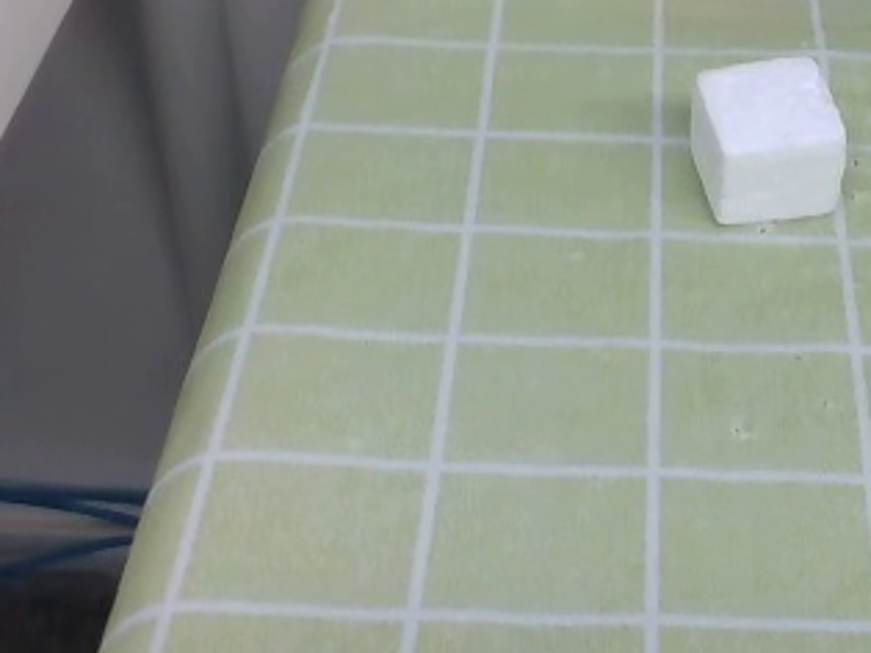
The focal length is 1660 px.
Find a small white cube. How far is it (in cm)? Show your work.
Location: (767, 123)
Edges: (758, 61), (779, 220)
Size in the image = √((779 - 758)² + (220 - 61)²) = 160 px
True size ≈ 4.4 cm
Distance = focal length × true size / size in the image = 1660 × 4.4 / 160 = 45.7 cm
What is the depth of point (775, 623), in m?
0.354
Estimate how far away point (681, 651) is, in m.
0.347
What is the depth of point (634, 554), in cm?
36.6
